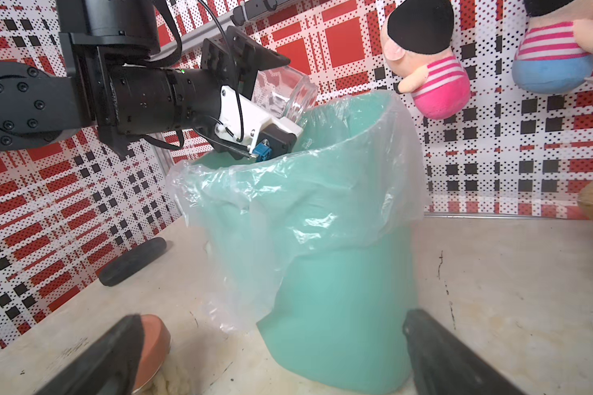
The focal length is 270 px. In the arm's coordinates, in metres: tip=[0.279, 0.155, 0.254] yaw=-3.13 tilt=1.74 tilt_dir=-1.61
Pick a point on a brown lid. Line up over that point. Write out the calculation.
Brown lid: pixel (157, 334)
Spot straight below the gripper: below the picture
Offset right in the picture ≈ -0.163 m
Offset up in the picture ≈ 0.163 m
Picture right, in the arm's axes = (cos(yaw), sin(yaw)) = (cos(-3.13), sin(-3.13)) = (-1.000, -0.012)
Picture up, in the arm's axes = (-sin(yaw), cos(yaw)) = (0.012, -1.000)
Move = offset right × picture right + offset up × picture up = -0.163 × (-1.000, -0.012) + 0.163 × (0.012, -1.000) = (0.165, -0.161) m
New position = tip + move = (0.279, 0.155) + (0.165, -0.161) = (0.444, -0.006) m
Distance to move = √(0.165² + (-0.161)²) = 0.231 m
Lined up already (within 0.02 m)? 0.231 ≥ 0.02, so no
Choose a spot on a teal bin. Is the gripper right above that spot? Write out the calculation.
Teal bin: pixel (304, 218)
Spot straight below the gripper: below the picture
Offset right in the picture ≈ 0.021 m
Offset up in the picture ≈ 0.115 m
Picture right, in the arm's axes = (cos(yaw), sin(yaw)) = (cos(-3.13), sin(-3.13)) = (-1.000, -0.012)
Picture up, in the arm's axes = (-sin(yaw), cos(yaw)) = (0.012, -1.000)
Move = offset right × picture right + offset up × picture up = 0.021 × (-1.000, -0.012) + 0.115 × (0.012, -1.000) = (-0.020, -0.115) m
New position = tip + move = (0.279, 0.155) + (-0.020, -0.115) = (0.259, 0.040) m
Distance to move = √((-0.020)² + (-0.115)²) = 0.117 m
Lined up (within 0.02 m)? 0.117 ≥ 0.02, so no
